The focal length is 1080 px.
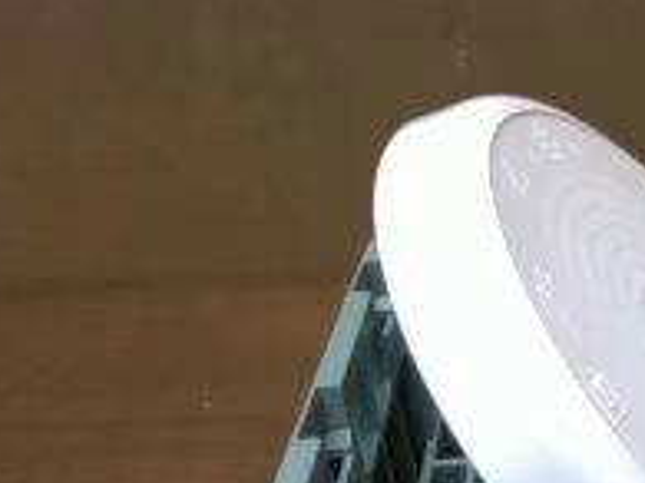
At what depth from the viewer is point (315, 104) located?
63.9 centimetres

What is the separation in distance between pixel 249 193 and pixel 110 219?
97mm

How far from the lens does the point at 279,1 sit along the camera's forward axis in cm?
62.3

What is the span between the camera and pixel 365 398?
0.36 meters

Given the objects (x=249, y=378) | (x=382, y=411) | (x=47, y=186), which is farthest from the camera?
(x=47, y=186)

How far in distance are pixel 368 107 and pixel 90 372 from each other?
0.21m

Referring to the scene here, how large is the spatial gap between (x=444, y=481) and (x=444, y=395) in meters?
0.21

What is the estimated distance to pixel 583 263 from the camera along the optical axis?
0.844 ft

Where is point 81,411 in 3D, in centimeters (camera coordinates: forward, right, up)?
(57.6, -12.0, -8.8)

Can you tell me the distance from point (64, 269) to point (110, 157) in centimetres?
9.0

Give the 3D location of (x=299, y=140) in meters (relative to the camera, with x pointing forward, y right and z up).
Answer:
(0.652, -0.011, 0.059)

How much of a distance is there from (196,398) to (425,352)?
352 mm

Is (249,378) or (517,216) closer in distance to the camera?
(517,216)

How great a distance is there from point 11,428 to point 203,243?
17.7cm

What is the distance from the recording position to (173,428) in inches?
21.25

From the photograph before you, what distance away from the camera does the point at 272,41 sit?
63.3cm

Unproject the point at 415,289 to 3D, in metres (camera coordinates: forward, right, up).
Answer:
(0.230, 0.020, -0.010)

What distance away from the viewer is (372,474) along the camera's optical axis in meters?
0.35

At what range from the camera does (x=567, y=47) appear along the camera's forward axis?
581 millimetres

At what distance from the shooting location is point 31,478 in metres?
0.52

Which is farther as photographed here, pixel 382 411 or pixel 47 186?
pixel 47 186

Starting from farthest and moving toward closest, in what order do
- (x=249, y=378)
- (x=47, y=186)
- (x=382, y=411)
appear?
1. (x=47, y=186)
2. (x=249, y=378)
3. (x=382, y=411)
